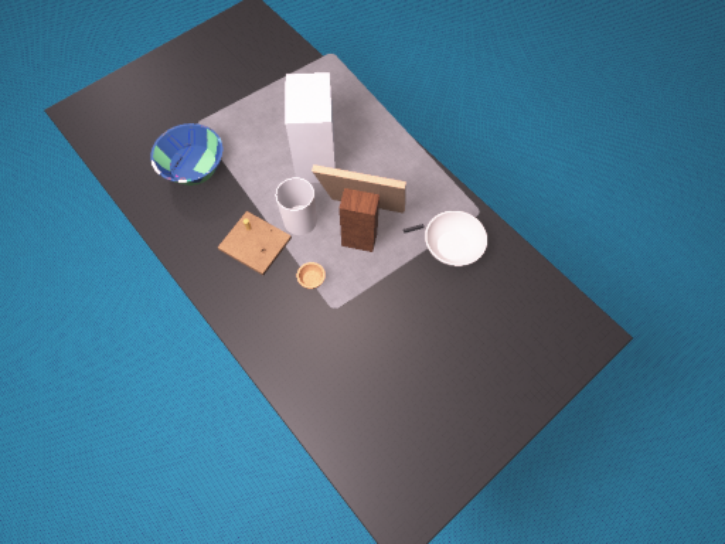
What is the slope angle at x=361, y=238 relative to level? about 90°
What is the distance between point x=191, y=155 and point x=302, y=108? about 31.3 centimetres
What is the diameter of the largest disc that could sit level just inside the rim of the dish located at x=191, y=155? about 13.4 centimetres
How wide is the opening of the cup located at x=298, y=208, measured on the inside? about 6.7 centimetres
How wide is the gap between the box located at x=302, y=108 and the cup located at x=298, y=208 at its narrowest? about 5.3 centimetres
